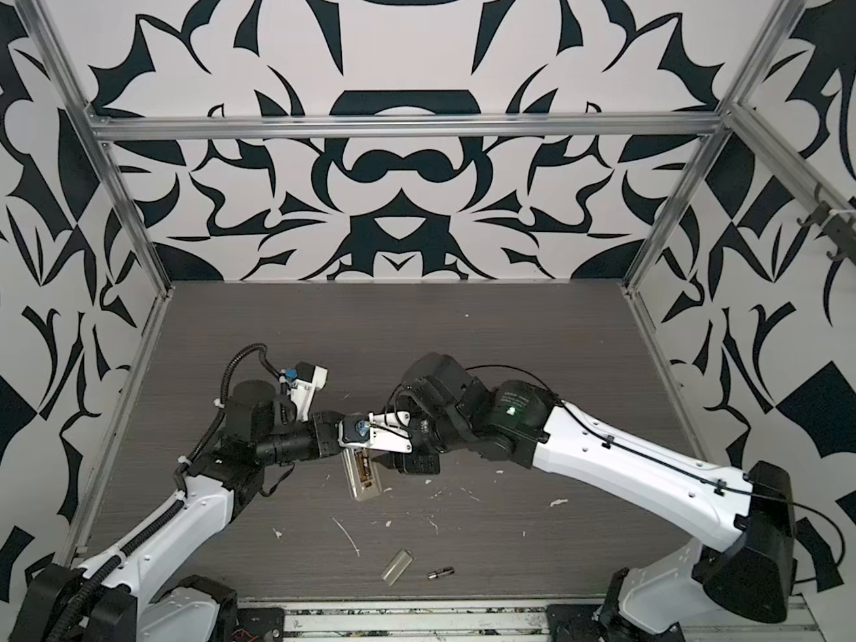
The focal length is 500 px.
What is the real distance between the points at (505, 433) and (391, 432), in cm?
14.3
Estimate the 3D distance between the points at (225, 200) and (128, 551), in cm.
80.6
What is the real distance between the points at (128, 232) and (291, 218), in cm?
36.4
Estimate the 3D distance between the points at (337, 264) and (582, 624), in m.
0.881
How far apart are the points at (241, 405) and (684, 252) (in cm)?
98.8
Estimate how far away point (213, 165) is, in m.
1.022
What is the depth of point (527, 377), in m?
0.560
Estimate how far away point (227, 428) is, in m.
0.650
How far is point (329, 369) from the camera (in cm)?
77.2
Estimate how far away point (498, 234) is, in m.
1.164
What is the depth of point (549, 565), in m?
0.819
